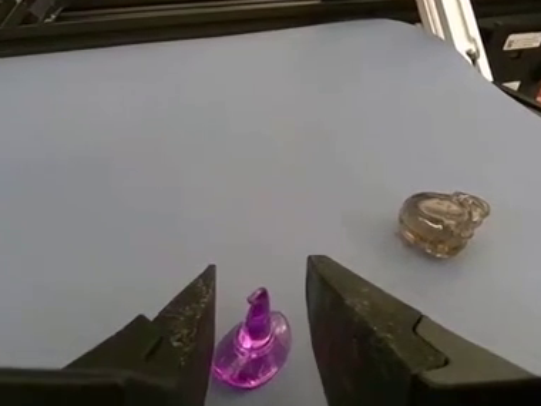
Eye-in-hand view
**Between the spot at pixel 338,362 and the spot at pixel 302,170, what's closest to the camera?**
spot at pixel 338,362

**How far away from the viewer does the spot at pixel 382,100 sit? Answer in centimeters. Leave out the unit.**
23.6

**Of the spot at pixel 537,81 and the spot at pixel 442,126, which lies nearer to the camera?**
spot at pixel 442,126

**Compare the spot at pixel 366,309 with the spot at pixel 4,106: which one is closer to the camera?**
spot at pixel 366,309

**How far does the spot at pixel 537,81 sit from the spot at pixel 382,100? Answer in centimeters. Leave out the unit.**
29.6

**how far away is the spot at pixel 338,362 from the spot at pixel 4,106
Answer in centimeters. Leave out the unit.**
18.1

